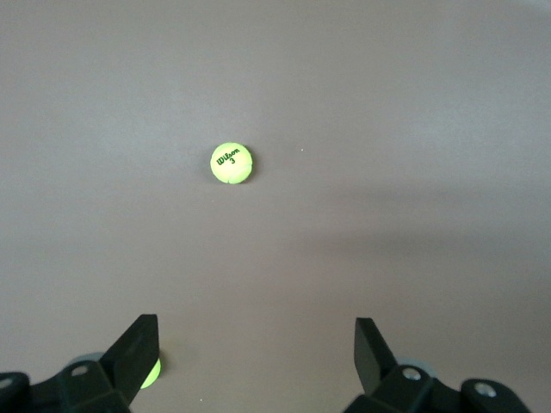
Determine whether the surface at (191,33) is positioned at a distance of less than 10 inches from the camera. (yes/no)
Answer:
No.
As seen in the photo, which lies farther from the camera: the surface at (238,174) or the surface at (272,355)? Reply in plain English.
Answer:
That would be the surface at (272,355).
quick q: the surface at (73,42) under 11 inches from the cam? (yes/no)
Answer:
No.
Guess how far the surface at (58,392) is from the lens. (Unit: inches) Reply in plain English.
Answer:
It's roughly 3.8 inches from the lens.
Along the viewing direction, how far away is the surface at (195,313)? (Unit: inches) Reply in plain English.
Answer:
25.1 inches.
So how far away from us is the surface at (280,251) in this picture? (Unit: inches) Reply in plain English.
Answer:
Around 24.3 inches.
How far is the surface at (195,313) from the surface at (191,33)? (Unit: inches) Reply in plain English.
Answer:
I'd say 19.8 inches.
